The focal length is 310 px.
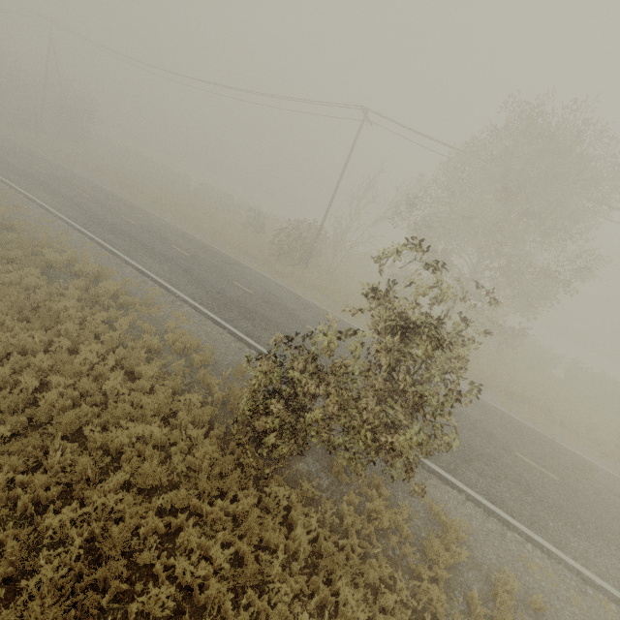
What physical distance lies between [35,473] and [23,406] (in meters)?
1.83

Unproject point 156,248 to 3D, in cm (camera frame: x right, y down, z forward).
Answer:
(-866, -347, 1748)

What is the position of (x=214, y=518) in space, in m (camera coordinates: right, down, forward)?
(-1.94, 4.25, 6.31)

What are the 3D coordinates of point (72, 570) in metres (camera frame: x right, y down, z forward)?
(-3.84, 4.20, 5.00)

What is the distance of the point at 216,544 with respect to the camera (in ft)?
18.2

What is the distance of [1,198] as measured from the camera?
16.7m

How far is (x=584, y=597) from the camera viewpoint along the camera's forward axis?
771 cm

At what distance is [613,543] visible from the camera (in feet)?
30.8

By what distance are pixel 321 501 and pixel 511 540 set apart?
5.53 m

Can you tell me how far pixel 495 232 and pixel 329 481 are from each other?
14.9 metres

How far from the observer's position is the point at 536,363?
24.0 meters

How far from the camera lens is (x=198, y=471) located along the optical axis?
7.28 m

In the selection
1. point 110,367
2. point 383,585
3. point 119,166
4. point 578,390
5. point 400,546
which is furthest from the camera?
point 119,166

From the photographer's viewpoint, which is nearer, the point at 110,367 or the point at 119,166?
the point at 110,367

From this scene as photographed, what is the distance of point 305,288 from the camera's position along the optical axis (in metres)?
21.5

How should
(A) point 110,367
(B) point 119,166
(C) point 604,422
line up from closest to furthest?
(A) point 110,367 → (C) point 604,422 → (B) point 119,166

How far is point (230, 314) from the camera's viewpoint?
543 inches

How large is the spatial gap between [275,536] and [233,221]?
29734mm

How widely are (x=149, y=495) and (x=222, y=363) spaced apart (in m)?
4.83

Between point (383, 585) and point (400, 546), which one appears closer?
point (383, 585)

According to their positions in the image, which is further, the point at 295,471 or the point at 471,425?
the point at 471,425

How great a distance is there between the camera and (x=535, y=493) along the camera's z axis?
10180 millimetres

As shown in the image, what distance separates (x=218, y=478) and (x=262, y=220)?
26957 mm
